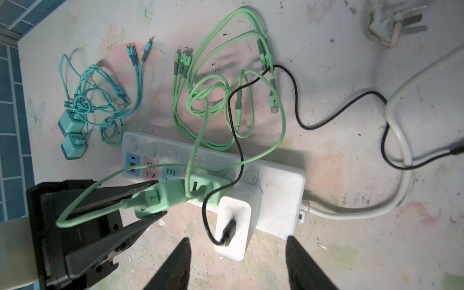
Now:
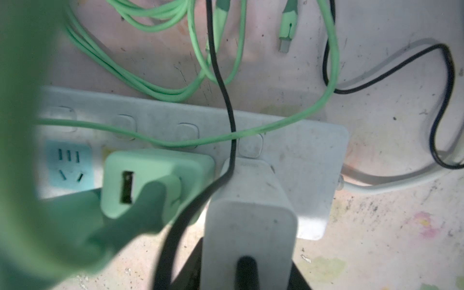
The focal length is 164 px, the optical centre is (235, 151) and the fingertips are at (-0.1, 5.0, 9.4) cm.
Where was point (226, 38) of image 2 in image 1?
[244, 112]
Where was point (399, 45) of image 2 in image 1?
[347, 92]
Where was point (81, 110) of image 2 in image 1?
[179, 152]
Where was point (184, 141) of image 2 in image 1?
[217, 169]
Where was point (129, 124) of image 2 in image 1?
[197, 161]
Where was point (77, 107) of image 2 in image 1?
[178, 151]
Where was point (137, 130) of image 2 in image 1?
[200, 164]
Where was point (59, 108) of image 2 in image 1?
[170, 150]
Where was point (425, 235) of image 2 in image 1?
[425, 222]
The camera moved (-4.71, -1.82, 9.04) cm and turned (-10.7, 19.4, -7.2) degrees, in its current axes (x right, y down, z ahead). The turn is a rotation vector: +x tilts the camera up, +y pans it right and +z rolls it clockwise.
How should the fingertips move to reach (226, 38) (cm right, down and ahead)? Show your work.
In image 1: (244, 112)
Lens distortion: small
With the camera's turn undone = (244, 112) rotated by (10.7, -19.4, 7.2) degrees = (193, 73)
Shift in y = 73 - 38 = 35 px
Pixels from centre = 73 - 151 = -78 px
Depth = (focal length · move down - pixels from centre · move ahead) / shift = (164 · (-1.82) - (-78) · 9.04) / 35 = (-298.48 - (-705.12)) / 35 = 406.64 / 35 = 11.6 cm
Right of the camera ≈ -0.7 cm
Down from the camera ≈ -7.6 cm
From the fingertips = (right, down, depth) - fingertips = (-0.7, -7.6, 11.6) - (-0.1, 5.0, 9.4) = (-0.6, -12.6, 2.2) cm
Would the fingertips close on that exact spot? no
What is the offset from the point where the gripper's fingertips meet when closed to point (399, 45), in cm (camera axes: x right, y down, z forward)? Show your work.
In image 1: (347, 92)
Lens distortion: small
With the camera's turn undone = (347, 92) rotated by (10.7, -19.4, 7.2) degrees = (291, 78)
Shift in x = 291 - 399 = -108 px
Pixels from centre = 291 - 235 = 56 px
Depth = (focal length · move right - pixels from centre · move ahead) / shift = (164 · (-4.71) - 56 · 9.04) / (-108) = (-772.44 - 506.24) / (-108) = -1278.68 / (-108) = 11.8 cm
Right of the camera ≈ 11.8 cm
Down from the camera ≈ -7.2 cm
From the fingertips = (right, down, depth) - fingertips = (11.8, -7.2, 11.8) - (-0.1, 5.0, 9.4) = (11.9, -12.2, 2.4) cm
Would the fingertips close on that exact spot? no
